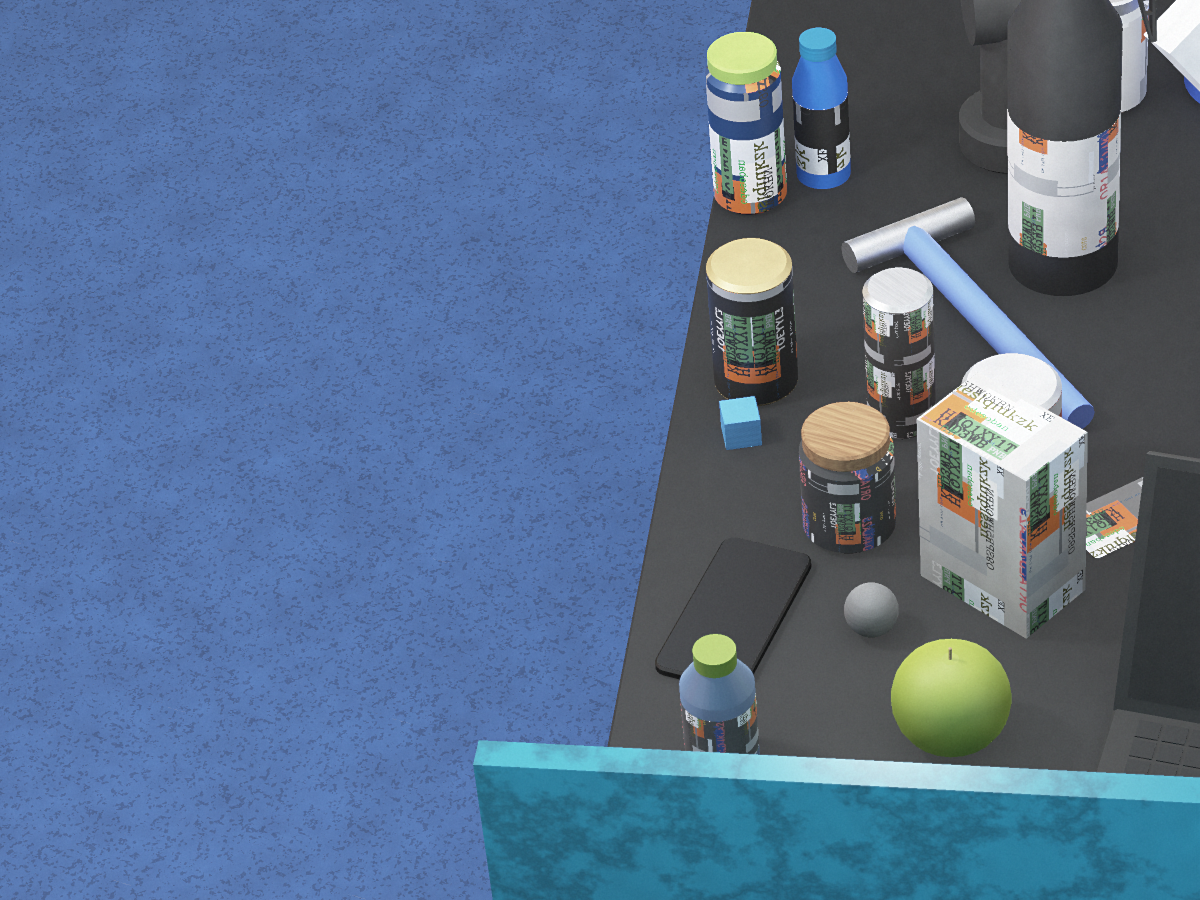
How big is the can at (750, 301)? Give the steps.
Real size ≈ 13.0 cm
Edges: (747, 238), (756, 402)
Size in the image = √((756 − 747)² + (402 − 238)²) = 164 px
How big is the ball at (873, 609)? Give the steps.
Real size ≈ 3.9 cm
Edges: (844, 609), (898, 609)
Size in the image = 898 − 844 = 54 px
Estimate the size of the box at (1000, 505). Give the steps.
Real size ≈ 17.6 cm
Edges: (999, 622), (1003, 386)
Size in the image = √((1003 − 999)² + (622 − 386)²) = 236 px
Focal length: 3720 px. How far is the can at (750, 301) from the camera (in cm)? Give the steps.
Distance from the camera = focal length × real size ÷ size in the image = 3720 × 13.0 ÷ 164 = 294.9 cm
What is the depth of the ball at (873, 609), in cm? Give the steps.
Distance from the camera = focal length × real size ÷ size in the image = 3720 × 3.9 ÷ 54 = 268.7 cm
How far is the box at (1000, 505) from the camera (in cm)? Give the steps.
Distance from the camera = focal length × real size ÷ size in the image = 3720 × 17.6 ÷ 236 = 277.4 cm
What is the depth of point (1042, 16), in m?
2.820
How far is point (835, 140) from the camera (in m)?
3.072
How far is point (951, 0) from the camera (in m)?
3.290
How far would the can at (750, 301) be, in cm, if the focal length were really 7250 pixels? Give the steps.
Distance from the camera = focal length × real size ÷ size in the image = 7250 × 13.0 ÷ 164 = 574.7 cm
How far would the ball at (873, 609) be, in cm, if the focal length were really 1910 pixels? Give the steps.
Distance from the camera = focal length × real size ÷ size in the image = 1910 × 3.9 ÷ 54 = 137.9 cm
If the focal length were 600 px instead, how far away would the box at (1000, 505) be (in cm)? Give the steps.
Distance from the camera = focal length × real size ÷ size in the image = 600 × 17.6 ÷ 236 = 44.7 cm
